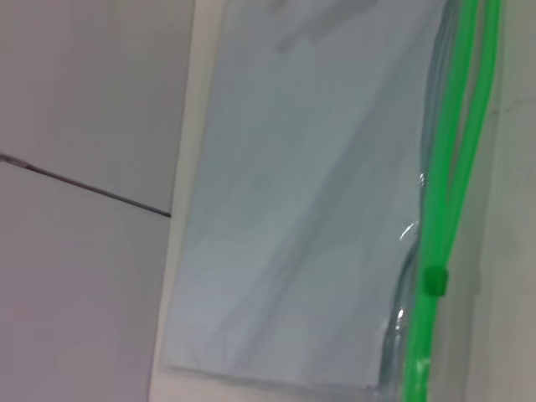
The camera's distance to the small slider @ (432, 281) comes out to 250 millimetres.
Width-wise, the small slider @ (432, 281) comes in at 11 millimetres.
